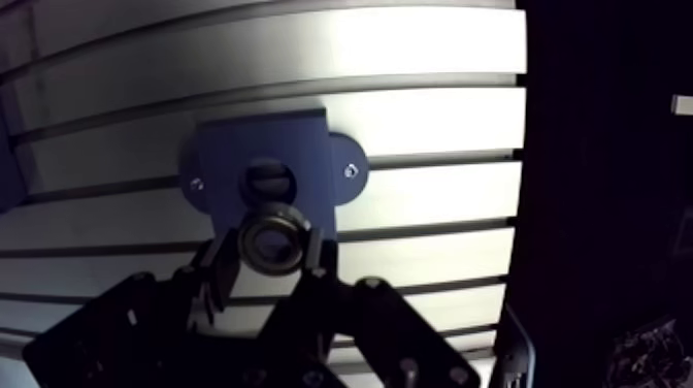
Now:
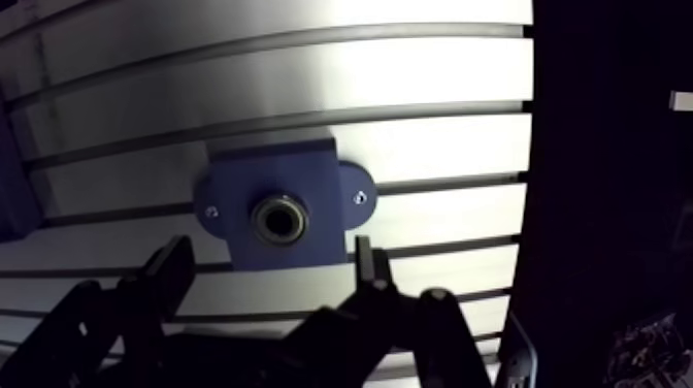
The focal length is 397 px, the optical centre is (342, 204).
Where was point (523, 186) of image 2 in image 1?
[518, 163]
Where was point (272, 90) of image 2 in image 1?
[261, 58]
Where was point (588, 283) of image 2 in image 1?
[585, 288]
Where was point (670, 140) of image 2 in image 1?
[668, 144]
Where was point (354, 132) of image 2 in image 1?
[344, 102]
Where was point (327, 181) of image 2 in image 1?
[315, 149]
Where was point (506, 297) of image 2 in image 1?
[502, 286]
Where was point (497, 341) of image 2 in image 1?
[493, 333]
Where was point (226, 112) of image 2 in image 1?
[213, 82]
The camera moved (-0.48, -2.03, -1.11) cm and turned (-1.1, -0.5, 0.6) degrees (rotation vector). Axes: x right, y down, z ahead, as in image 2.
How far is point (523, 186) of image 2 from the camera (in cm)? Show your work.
Same point in image 1: (518, 163)
Lens distortion: too large to triangulate
Depth ≈ 25.8 cm
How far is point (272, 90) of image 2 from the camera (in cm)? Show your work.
Same point in image 1: (261, 58)
Lens distortion: too large to triangulate
Depth ≈ 22.5 cm
